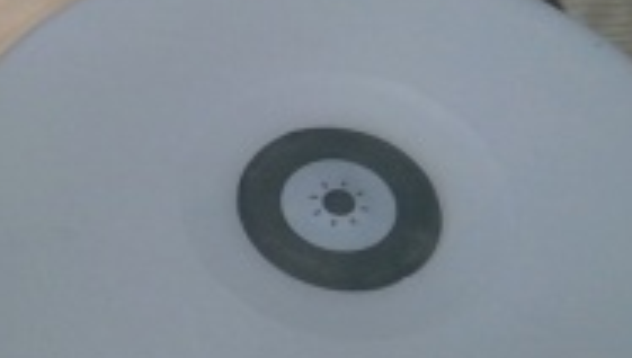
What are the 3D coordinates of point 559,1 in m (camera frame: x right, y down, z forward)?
(0.078, -0.057, 0.257)

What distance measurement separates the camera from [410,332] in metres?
0.061

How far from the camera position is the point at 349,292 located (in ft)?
0.205

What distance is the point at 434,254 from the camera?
2.58 inches

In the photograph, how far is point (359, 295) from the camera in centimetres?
6.2

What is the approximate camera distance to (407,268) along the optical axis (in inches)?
2.54

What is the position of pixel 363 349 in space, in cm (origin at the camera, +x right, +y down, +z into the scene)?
(0.4, 1.4, 5.9)

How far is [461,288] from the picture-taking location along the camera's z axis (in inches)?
2.52

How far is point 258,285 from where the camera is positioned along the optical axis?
6.1 centimetres

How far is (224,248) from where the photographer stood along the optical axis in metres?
0.063

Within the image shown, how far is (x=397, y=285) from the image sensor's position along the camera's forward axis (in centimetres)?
6.3
